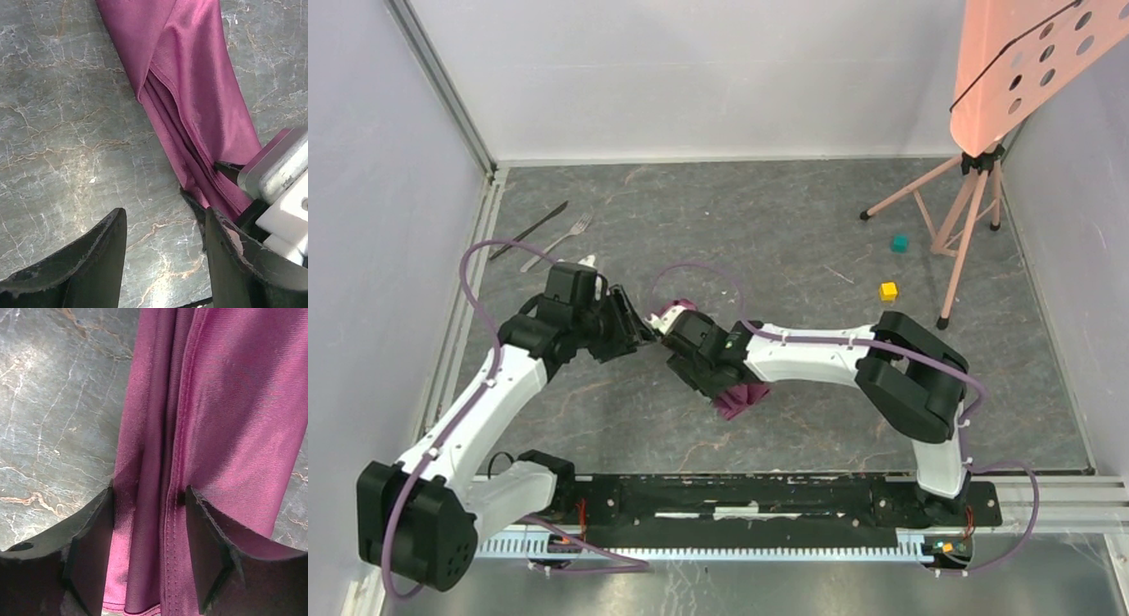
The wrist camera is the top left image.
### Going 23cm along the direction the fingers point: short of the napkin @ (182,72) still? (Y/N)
N

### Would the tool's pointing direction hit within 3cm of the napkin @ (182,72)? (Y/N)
Y

